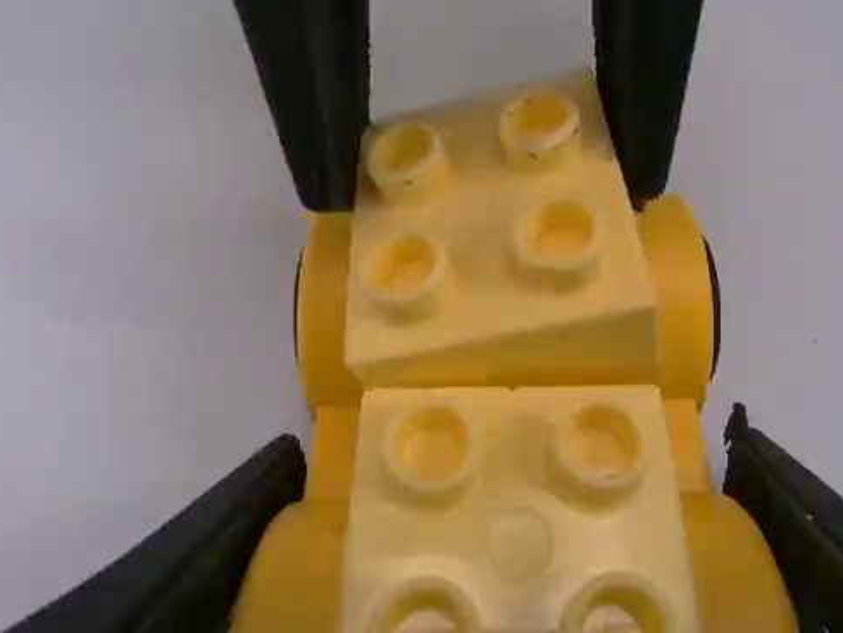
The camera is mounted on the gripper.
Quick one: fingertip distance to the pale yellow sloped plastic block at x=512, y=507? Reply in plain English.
Distance from the fingertips to the pale yellow sloped plastic block at x=512, y=507: 3.4 centimetres.
